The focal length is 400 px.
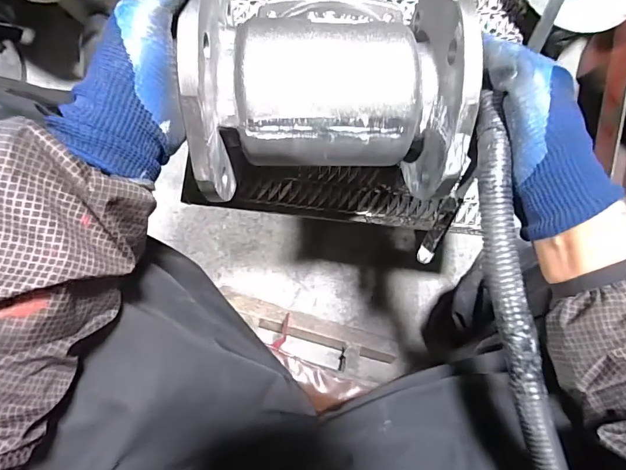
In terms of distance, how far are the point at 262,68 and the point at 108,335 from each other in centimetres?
21.0

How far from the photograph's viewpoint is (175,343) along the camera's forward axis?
0.981ft

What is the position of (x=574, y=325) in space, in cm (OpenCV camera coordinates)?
(15.6, 5.3, 23.1)

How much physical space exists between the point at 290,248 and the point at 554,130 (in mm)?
492

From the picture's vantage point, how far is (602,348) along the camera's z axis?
0.719 ft

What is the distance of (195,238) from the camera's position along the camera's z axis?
2.192ft

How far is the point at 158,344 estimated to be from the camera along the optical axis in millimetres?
292

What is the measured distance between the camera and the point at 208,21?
0.26 m

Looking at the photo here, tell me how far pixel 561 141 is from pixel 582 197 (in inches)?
1.43

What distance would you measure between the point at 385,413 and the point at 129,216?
0.800 ft

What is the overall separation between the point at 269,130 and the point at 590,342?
24.4 centimetres

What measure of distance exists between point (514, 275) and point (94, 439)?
28.2cm

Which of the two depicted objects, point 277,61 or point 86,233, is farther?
point 277,61

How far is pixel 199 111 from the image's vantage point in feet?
0.82

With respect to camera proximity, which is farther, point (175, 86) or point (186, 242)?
point (186, 242)

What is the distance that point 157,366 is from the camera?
291mm

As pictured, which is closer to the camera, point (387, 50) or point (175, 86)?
point (175, 86)

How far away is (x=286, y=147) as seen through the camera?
0.989ft

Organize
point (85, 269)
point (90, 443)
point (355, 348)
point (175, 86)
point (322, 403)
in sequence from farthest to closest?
point (355, 348)
point (322, 403)
point (90, 443)
point (175, 86)
point (85, 269)

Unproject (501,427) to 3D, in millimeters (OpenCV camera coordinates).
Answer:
(144, 144, 308)

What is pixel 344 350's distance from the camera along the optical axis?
0.66 meters

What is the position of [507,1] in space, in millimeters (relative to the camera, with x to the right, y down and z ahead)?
(245, -296, 458)

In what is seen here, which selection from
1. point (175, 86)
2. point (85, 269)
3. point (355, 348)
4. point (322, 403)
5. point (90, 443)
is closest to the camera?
point (85, 269)
